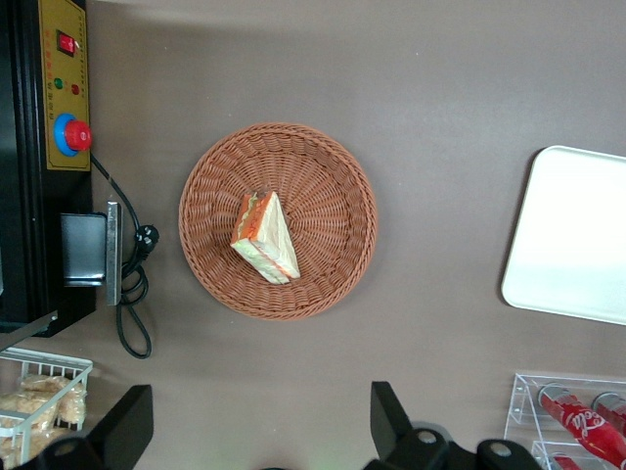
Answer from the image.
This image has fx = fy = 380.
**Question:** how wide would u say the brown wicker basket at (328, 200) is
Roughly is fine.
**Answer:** 29 cm

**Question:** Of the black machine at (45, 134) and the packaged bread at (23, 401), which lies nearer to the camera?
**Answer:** the black machine

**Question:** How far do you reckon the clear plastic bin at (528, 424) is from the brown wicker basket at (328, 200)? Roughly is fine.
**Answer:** 54 cm

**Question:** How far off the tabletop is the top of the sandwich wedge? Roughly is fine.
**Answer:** 13 cm

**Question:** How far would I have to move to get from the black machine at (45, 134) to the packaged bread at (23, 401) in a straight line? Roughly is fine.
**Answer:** 40 cm

